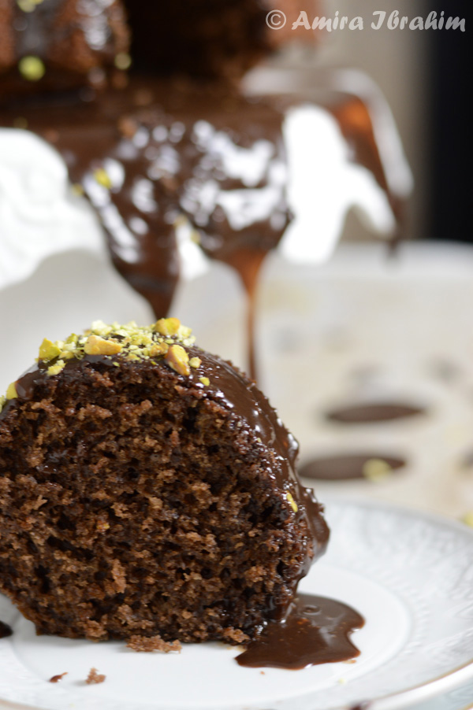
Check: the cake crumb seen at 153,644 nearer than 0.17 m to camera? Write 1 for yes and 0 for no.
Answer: 0
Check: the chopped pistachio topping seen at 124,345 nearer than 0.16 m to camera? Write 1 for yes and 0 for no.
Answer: 0
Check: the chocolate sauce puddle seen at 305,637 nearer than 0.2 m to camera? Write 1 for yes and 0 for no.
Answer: 0
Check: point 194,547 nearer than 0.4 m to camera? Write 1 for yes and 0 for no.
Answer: 1
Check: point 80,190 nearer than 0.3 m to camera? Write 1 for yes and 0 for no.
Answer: 0
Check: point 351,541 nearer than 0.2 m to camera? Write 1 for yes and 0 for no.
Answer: 0
